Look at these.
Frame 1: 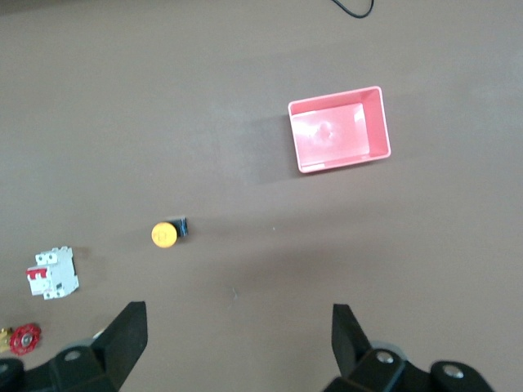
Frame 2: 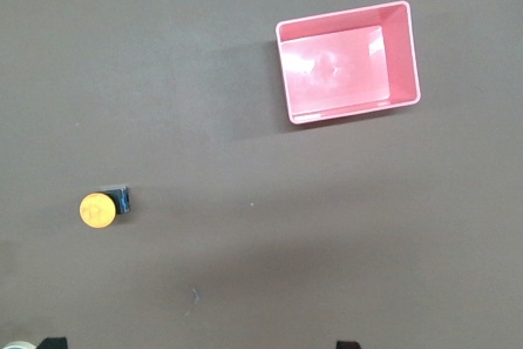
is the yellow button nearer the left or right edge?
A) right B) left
B
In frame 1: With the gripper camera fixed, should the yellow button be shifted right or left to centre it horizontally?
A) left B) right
B
